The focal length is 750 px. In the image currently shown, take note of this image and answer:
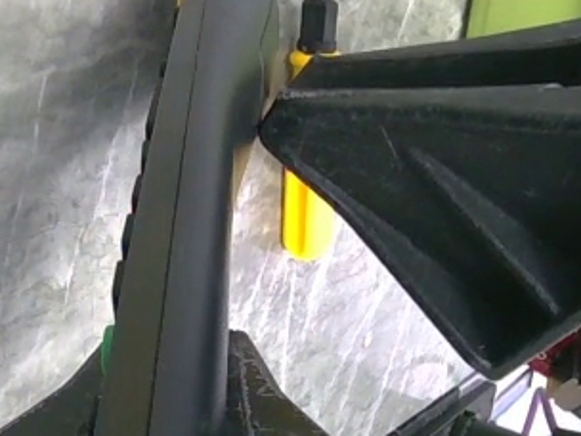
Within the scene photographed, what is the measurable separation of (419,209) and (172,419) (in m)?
0.101

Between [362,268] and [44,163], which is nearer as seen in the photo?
[44,163]

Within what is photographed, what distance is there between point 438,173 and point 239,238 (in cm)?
12.7

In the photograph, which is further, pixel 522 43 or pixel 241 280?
pixel 241 280

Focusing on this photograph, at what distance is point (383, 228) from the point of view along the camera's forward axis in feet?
0.584

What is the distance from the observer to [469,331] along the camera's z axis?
0.563 ft

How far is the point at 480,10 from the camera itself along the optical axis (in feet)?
1.398

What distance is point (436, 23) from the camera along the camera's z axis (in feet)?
1.324

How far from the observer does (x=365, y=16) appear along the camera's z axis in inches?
13.06

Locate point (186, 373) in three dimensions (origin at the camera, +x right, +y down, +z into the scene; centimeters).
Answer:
(-1.3, 1.9, 8.8)

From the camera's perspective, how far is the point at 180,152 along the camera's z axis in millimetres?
117

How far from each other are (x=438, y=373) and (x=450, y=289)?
1.244 ft

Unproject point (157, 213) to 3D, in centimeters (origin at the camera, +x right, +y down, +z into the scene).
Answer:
(-1.9, -0.1, 10.5)

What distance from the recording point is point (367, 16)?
33.3cm

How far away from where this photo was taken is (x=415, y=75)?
0.617 feet

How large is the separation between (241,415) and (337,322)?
0.274 meters

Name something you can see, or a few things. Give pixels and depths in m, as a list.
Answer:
- remote control (190, 174): 0.113 m

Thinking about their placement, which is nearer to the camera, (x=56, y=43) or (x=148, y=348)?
(x=148, y=348)
